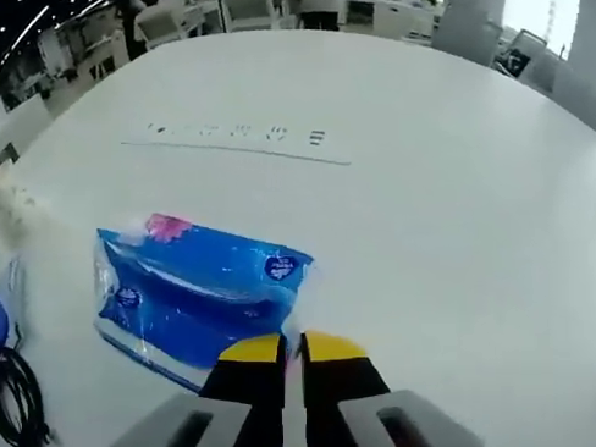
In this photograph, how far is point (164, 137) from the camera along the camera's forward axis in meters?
0.272

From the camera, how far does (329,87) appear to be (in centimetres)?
32.9

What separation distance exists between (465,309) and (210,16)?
3770 millimetres

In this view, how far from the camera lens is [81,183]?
0.770ft

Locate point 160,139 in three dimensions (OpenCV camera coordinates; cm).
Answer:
(-16.5, -10.2, 27.0)

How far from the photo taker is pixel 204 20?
242.9cm

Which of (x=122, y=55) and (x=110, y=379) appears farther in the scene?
(x=122, y=55)

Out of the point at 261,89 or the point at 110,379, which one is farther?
the point at 261,89

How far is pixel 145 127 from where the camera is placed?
0.295 metres

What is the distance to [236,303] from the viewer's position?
0.106 m

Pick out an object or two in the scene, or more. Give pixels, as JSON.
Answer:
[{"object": "cable", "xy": [10, 391]}, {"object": "tissue pack", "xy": [189, 296]}]

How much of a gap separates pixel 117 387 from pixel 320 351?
13.9cm

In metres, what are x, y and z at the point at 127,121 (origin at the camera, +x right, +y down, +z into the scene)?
(-0.264, -0.160, 0.316)

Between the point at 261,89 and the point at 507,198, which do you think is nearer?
the point at 507,198

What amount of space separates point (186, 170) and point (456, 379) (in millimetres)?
276

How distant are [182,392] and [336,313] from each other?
105 mm

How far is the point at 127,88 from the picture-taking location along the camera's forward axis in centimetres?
42.5

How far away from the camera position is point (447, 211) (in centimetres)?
19.0
